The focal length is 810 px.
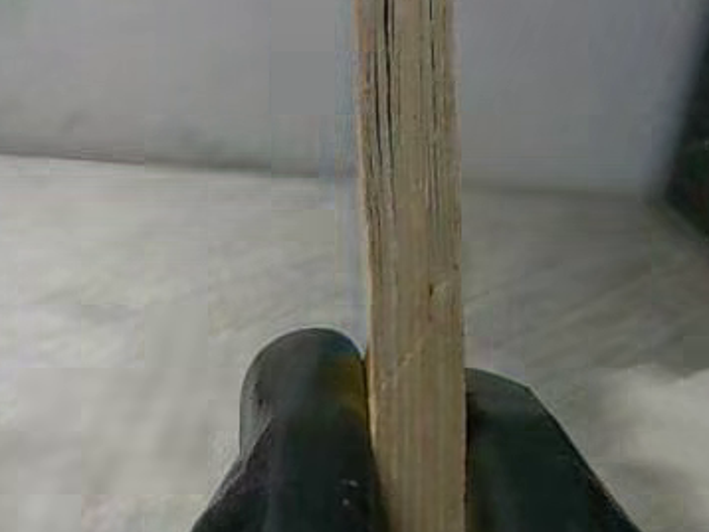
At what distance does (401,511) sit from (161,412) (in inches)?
28.14

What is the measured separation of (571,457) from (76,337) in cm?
85.5

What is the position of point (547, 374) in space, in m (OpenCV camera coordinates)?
(0.211, 0.121, 0.878)

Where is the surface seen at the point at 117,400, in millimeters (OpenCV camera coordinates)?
(-228, 130, 757)

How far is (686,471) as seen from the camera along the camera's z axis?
647 mm

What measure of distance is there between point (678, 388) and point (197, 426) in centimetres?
44.2

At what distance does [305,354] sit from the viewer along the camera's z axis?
8.6cm

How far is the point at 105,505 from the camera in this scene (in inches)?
24.40

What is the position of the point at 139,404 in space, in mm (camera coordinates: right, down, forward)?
(-206, 133, 754)

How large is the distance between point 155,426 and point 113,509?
0.119 m

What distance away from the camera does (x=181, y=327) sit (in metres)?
0.896

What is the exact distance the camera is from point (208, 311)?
0.938m

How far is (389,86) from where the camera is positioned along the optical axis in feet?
0.247

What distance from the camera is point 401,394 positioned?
69 mm

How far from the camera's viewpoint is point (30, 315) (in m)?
0.890

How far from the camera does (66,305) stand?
3.021ft

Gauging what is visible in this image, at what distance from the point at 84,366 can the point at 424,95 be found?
0.794 metres
